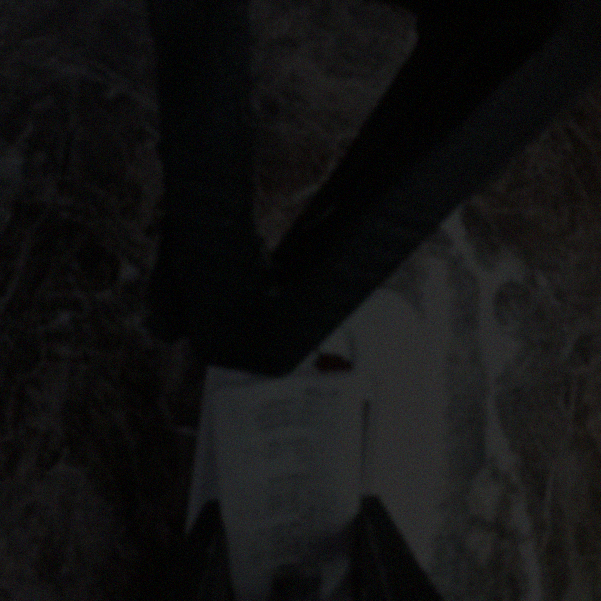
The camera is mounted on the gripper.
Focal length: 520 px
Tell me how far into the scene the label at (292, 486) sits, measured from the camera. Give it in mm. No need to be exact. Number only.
79
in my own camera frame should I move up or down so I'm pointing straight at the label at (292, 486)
up
